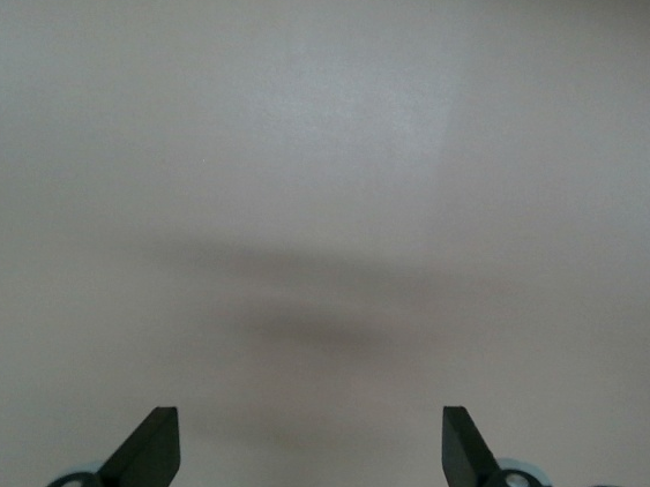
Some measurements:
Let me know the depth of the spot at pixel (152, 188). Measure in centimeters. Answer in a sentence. The spot at pixel (152, 188) appears at a camera distance of 53.4 centimeters.
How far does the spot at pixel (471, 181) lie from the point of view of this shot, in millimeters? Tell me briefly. The depth of the spot at pixel (471, 181) is 524 millimeters.
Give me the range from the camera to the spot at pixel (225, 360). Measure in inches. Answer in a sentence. The spot at pixel (225, 360) lies at roughly 22.2 inches from the camera.
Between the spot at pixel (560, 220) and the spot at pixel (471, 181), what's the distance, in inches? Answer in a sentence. The segment joining the spot at pixel (560, 220) and the spot at pixel (471, 181) has a length of 4.7 inches.
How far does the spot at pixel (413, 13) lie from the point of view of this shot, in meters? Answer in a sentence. From the viewpoint of this photo, the spot at pixel (413, 13) is 0.496 meters away.
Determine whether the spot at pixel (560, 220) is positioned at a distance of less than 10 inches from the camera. No.
